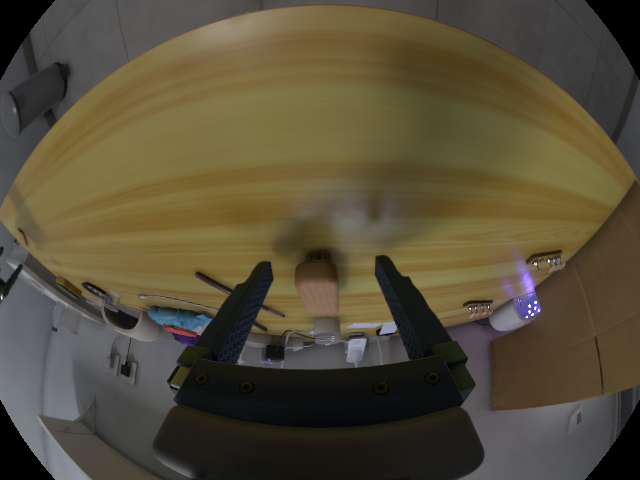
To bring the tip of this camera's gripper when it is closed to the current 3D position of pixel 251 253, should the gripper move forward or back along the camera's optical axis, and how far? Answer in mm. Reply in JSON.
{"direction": "forward", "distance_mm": 23}

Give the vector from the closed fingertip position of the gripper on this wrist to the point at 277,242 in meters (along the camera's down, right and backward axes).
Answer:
(-0.020, -0.038, -0.010)

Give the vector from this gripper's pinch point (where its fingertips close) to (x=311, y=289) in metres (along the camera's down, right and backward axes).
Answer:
(0.018, -0.009, -0.005)

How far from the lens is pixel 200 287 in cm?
25.6

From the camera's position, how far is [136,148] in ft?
0.306

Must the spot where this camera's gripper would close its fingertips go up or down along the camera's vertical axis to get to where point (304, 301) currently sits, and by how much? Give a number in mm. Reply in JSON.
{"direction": "down", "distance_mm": 35}

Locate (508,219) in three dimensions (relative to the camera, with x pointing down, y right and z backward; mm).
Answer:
(-20, 185, -154)

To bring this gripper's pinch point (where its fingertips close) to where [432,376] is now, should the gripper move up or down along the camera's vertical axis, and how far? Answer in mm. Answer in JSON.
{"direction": "down", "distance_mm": 16}

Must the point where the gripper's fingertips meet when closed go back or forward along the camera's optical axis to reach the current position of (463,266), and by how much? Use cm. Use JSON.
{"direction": "forward", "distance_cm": 5.7}

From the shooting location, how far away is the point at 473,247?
0.626 feet

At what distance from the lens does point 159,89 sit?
6.9 cm

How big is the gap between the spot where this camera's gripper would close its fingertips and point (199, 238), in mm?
112

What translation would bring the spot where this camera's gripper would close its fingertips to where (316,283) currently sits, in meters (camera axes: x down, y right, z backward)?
(0.011, -0.005, 0.004)

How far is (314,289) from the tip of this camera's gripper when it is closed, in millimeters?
20

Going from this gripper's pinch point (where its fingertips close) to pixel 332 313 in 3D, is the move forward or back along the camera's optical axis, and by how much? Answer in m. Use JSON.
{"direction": "forward", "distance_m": 0.060}

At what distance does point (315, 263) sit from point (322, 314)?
8.7cm

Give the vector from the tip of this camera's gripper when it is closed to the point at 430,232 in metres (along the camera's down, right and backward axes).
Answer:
(-0.029, 0.093, -0.003)

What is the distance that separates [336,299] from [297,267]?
51 mm

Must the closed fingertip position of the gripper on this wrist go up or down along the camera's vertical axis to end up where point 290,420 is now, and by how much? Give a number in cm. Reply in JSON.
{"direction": "down", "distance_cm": 2.1}

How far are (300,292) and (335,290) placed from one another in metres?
0.029
